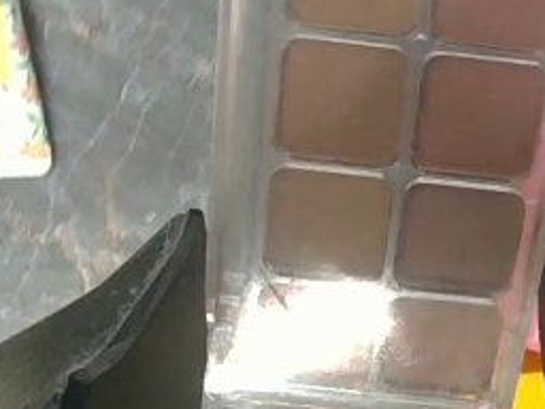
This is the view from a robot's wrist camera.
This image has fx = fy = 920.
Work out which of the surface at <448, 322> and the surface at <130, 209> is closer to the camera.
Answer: surface at <448, 322>
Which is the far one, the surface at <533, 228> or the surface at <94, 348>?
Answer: surface at <533, 228>
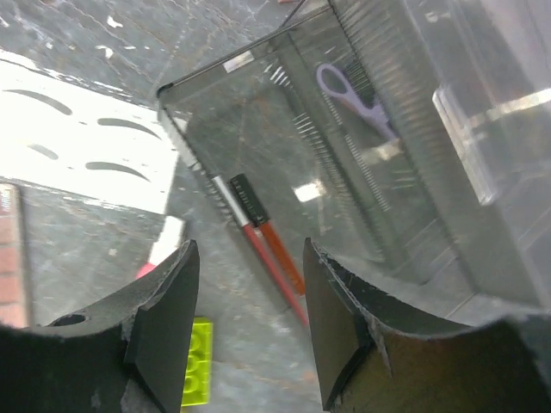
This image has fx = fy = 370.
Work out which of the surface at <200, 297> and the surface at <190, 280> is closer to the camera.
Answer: surface at <190, 280>
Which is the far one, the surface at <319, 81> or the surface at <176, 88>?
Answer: surface at <319, 81>
